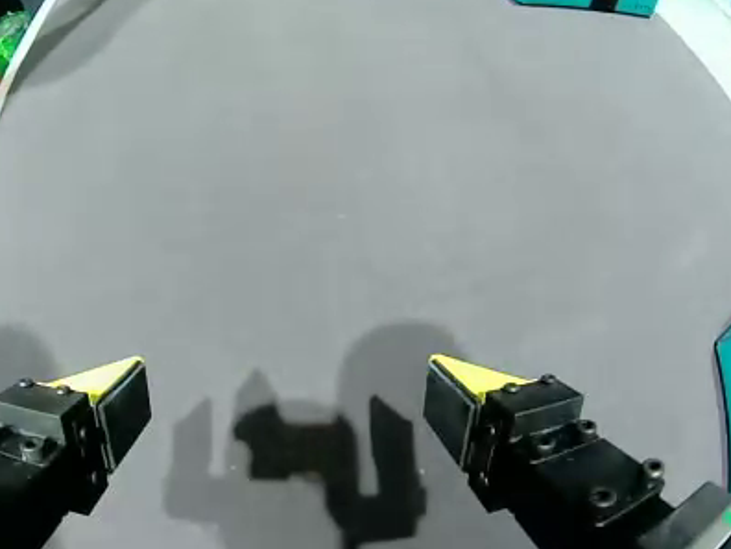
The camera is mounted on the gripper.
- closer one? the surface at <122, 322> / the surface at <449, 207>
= surface at <122, 322>
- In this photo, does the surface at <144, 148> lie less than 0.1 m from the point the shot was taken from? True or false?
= false
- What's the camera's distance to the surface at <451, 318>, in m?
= 0.222
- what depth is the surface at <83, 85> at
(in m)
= 0.278
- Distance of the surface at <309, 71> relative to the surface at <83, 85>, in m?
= 0.232
